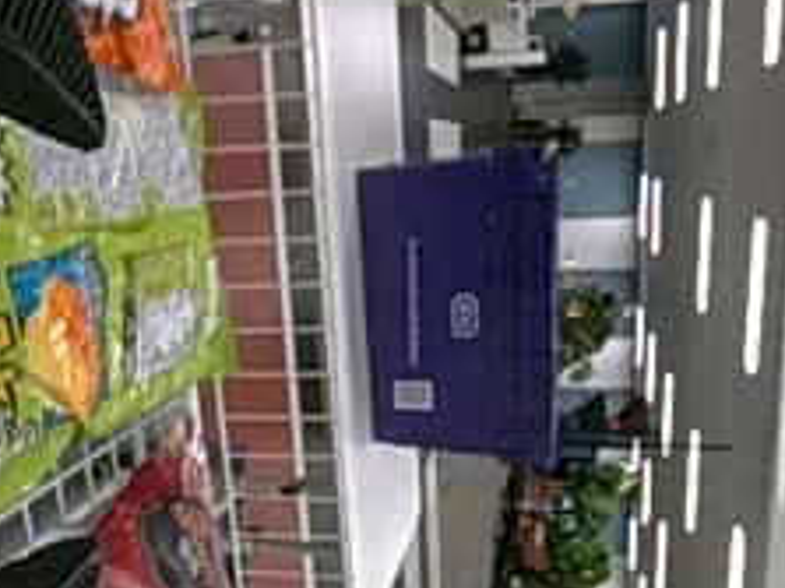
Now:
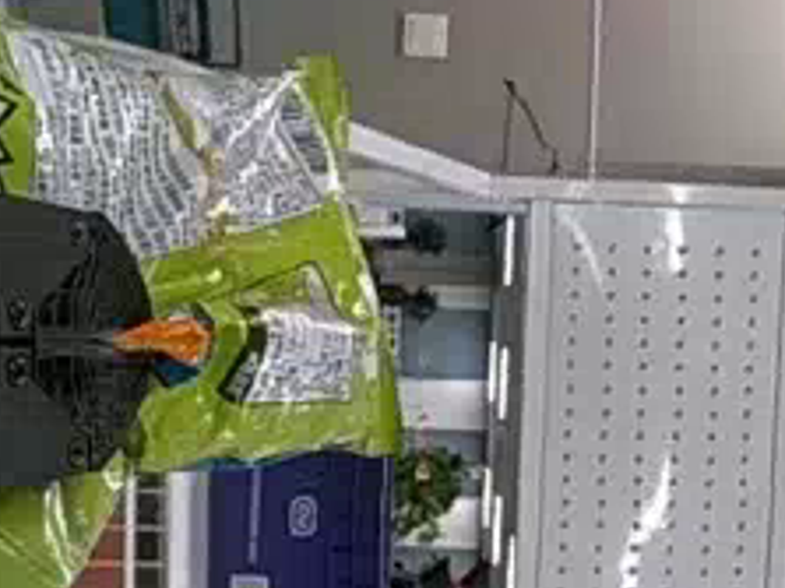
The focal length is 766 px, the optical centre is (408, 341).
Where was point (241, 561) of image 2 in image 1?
[402, 364]
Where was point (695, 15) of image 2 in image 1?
out of view
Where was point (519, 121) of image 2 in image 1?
out of view
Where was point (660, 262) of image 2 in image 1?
out of view
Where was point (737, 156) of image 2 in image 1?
out of view
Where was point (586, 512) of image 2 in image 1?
out of view
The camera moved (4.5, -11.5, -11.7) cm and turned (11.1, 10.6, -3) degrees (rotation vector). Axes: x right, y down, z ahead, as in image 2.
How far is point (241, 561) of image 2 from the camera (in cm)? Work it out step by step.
Same point in image 1: (402, 364)
Lens distortion: small
Without the rotation = (402, 364) rotated by (-11.1, -10.6, 3) degrees = (251, 513)
Shift in y = 513 - 561 = -48 px
Pixels from centre = 513 - 341 = 172 px
Depth = (focal length × move down - pixels from centre × move ahead) / shift = (766 × (-11.5) - 172 × (-11.7)) / (-48) = (-8809 - (-2012.4)) / (-48) = -6796.6 / (-48) = 141.6 cm
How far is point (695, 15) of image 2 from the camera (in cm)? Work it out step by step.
Same point in image 1: out of view, so can't triangulate
Estimated depth ≈ 213.2 cm
